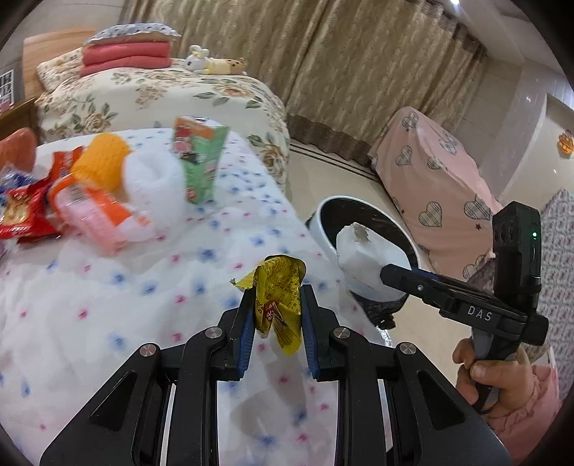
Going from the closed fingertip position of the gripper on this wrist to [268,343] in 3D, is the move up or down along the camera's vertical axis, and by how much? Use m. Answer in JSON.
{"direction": "down", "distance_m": 0.043}

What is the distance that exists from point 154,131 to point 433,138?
2.030m

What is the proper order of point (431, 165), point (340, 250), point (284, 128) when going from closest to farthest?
point (340, 250)
point (284, 128)
point (431, 165)

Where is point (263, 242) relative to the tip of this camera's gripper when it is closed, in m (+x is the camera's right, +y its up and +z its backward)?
(-0.012, 0.028, -0.088)

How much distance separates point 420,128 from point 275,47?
1408 mm

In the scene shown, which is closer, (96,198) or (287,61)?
(96,198)

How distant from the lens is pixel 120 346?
0.350ft

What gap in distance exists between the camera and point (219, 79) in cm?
81.8

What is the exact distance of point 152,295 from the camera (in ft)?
0.467

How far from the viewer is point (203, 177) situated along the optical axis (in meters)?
0.214

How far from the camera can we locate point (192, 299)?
15.3 centimetres

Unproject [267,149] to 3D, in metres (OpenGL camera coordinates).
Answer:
(-0.034, 0.339, -0.828)

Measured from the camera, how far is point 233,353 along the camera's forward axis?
70mm

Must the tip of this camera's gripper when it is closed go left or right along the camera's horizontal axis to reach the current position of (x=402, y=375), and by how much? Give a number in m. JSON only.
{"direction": "right", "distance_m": 0.041}

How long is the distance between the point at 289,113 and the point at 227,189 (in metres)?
1.852

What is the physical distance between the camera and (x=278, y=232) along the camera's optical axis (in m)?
0.236

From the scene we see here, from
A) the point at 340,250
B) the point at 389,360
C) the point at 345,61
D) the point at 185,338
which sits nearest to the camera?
the point at 389,360

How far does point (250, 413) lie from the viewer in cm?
10.6

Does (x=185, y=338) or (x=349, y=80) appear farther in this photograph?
(x=349, y=80)

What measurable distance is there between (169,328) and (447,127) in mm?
2782

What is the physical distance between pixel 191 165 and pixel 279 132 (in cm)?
73.6

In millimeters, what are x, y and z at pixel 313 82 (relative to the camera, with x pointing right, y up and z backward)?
(324, 1329, -1566)

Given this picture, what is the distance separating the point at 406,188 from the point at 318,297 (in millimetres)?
1705

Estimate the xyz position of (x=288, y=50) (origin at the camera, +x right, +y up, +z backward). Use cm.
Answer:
(10.0, 156.3, -137.6)

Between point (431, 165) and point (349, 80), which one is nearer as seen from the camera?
point (431, 165)

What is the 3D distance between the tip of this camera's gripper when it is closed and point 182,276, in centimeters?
8.2

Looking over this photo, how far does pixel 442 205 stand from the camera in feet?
3.880
